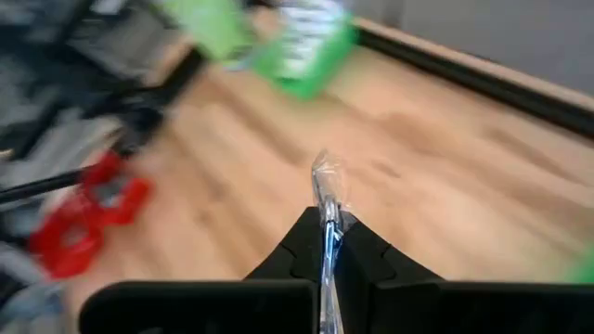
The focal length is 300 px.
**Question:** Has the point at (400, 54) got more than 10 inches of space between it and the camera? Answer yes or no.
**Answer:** yes

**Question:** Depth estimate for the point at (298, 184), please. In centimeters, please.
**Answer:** 45.5 centimeters

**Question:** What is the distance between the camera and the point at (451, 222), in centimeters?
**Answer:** 34.5 centimeters

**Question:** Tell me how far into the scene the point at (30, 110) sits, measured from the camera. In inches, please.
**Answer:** 34.3 inches

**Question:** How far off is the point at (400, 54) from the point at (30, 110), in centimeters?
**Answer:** 102.7 centimeters

